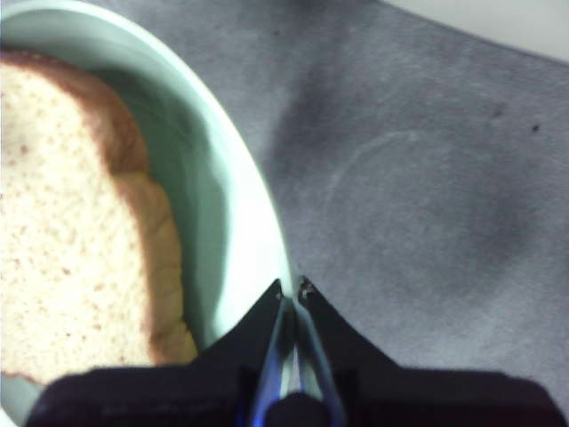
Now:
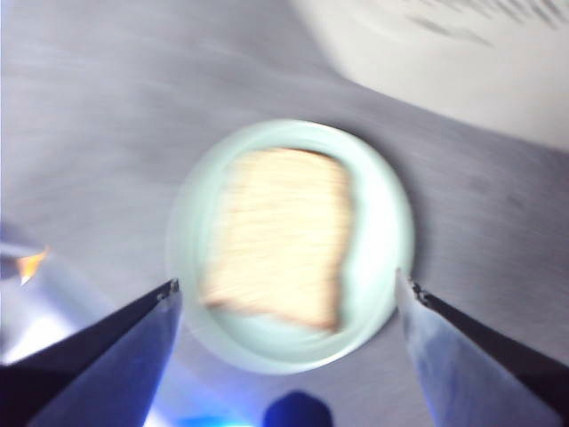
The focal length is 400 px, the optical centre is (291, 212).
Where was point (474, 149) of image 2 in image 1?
[494, 72]
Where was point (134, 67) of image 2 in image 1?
out of view
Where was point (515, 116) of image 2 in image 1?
[544, 29]
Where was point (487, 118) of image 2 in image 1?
[512, 34]
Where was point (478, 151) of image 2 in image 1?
[499, 74]
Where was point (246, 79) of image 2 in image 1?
out of view
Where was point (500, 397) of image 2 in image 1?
on the gripper
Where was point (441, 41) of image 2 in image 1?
out of view
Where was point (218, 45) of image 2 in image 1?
out of view
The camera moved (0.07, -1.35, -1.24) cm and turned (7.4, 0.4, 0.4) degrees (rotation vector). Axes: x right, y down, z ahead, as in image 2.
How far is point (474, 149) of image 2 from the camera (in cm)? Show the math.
In image 1: (494, 72)
Lens distortion: small
Without the rotation = (494, 72) rotated by (-7.4, -0.4, -0.4) degrees = (483, 127)
Shift in y = 127 − 149 = -22 px
Pixels from centre = 127 − 212 = -85 px
Depth = (focal length × move down − pixels from centre × move ahead) ÷ shift = (400 × (-1.35) − (-85) × (-1.24)) ÷ (-22) = (-540 − 105.4) ÷ (-22) = -645.4 ÷ (-22) = 29.3 cm
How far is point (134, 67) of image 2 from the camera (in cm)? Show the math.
In image 1: out of view, so can't triangulate
Depth by eye ≈ 46.7 cm
